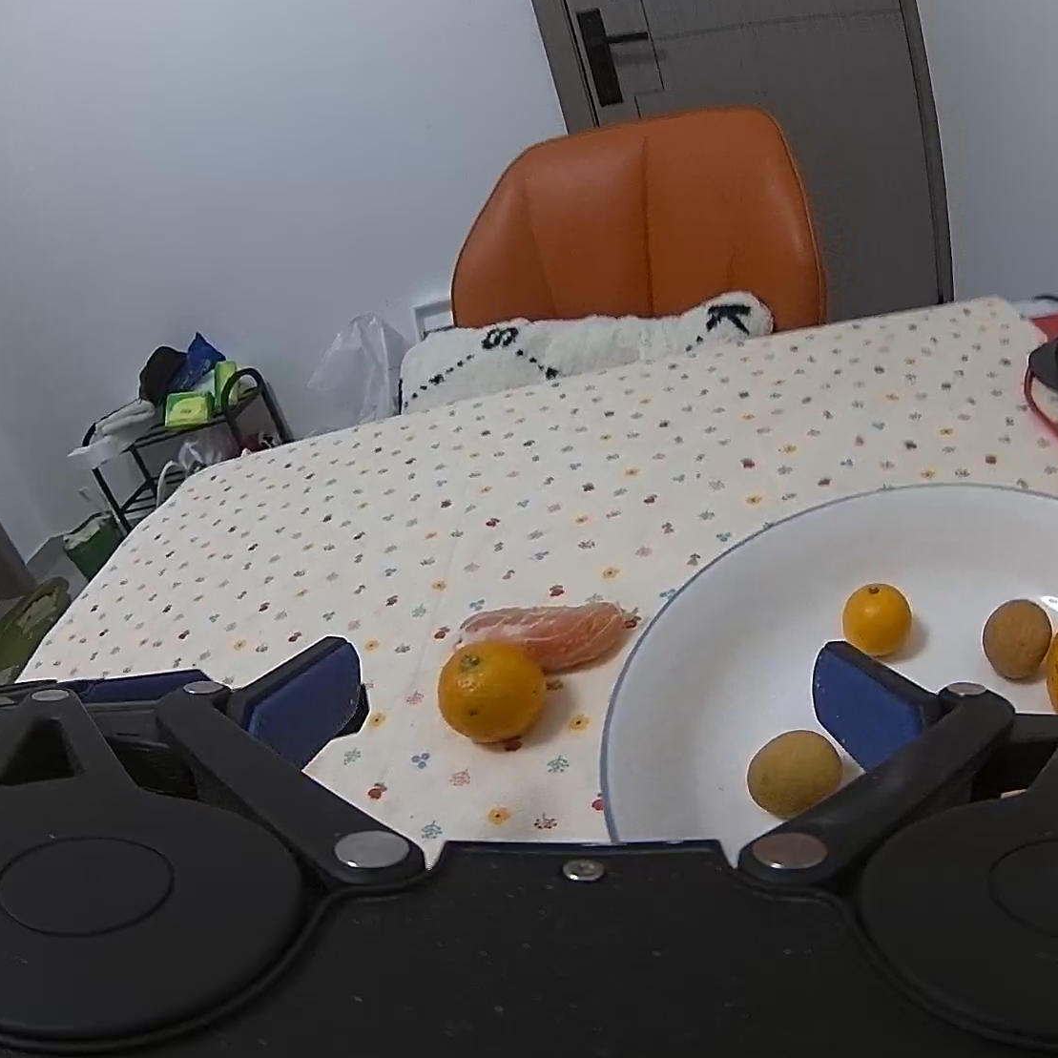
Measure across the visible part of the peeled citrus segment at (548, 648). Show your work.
Physical size: about 2.8 cm
Endpoints: (545, 606), (550, 674)
Size in the image = sqrt((550 - 545)^2 + (674 - 606)^2) = 68 px
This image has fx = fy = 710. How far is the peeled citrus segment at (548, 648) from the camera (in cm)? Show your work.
Depth = focal length * physical size / size in the image = 710 * 2.8 / 68 = 29.2 cm
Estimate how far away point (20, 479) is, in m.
2.133
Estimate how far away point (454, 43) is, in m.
1.432
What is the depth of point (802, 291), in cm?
64.2
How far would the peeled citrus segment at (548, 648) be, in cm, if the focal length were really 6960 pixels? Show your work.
Depth = focal length * physical size / size in the image = 6960 * 2.8 / 68 = 286.6 cm
